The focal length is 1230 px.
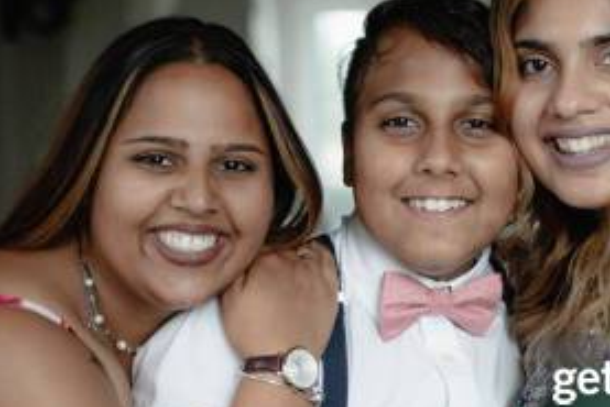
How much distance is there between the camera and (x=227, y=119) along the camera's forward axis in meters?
1.34

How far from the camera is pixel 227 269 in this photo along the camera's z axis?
4.39 ft

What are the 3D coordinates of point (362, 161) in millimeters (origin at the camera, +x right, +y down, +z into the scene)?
(64, -46, 1362)

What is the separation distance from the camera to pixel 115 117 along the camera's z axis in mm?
1337

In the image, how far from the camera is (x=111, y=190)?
1.34 m

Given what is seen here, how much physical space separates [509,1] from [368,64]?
0.19m

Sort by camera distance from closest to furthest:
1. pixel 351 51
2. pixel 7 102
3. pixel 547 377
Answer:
pixel 547 377
pixel 351 51
pixel 7 102

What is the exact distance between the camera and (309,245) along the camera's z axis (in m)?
1.45

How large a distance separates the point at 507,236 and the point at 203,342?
0.42m

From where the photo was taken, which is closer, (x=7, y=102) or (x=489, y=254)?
(x=489, y=254)

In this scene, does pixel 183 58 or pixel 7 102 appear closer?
pixel 183 58

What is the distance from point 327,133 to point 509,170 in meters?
9.00

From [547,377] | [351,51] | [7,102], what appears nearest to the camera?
[547,377]

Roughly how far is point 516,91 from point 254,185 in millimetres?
304

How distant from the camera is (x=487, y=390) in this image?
4.23 feet

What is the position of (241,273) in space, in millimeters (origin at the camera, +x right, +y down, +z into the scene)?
(-69, 77, 1355)

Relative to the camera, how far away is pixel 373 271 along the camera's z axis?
137 cm

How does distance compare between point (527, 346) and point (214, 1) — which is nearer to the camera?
point (527, 346)

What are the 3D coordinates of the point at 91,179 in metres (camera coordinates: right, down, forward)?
(-0.23, -0.03, 1.36)

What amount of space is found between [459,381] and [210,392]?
0.26m

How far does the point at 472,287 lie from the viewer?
4.31 ft

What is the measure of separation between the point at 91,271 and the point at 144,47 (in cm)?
27

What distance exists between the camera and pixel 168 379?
128cm
